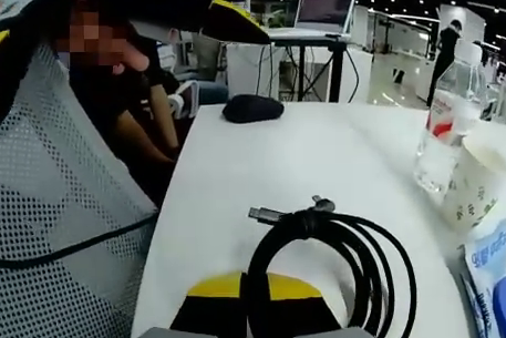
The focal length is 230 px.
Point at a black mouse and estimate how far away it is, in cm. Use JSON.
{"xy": [244, 108], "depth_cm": 36.3}
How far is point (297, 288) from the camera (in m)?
0.090
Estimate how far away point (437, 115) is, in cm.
18.7
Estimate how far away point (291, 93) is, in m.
1.820
